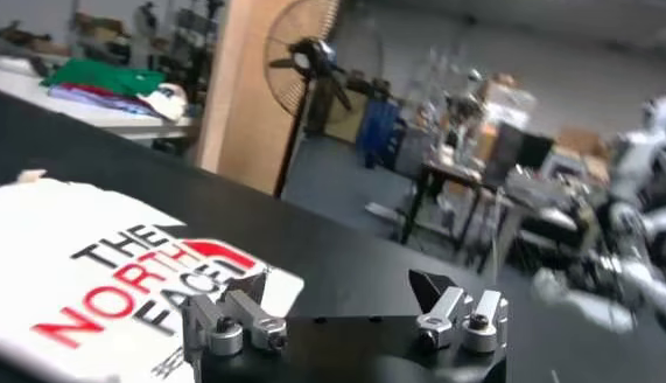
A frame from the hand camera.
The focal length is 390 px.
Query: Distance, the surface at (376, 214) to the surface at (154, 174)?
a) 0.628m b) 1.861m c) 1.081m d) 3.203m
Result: d
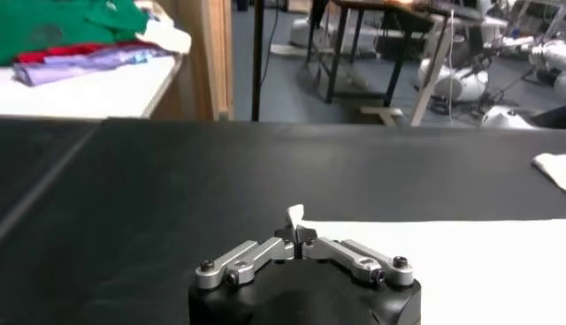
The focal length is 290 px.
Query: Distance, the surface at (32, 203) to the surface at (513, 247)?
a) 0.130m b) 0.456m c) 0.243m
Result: b
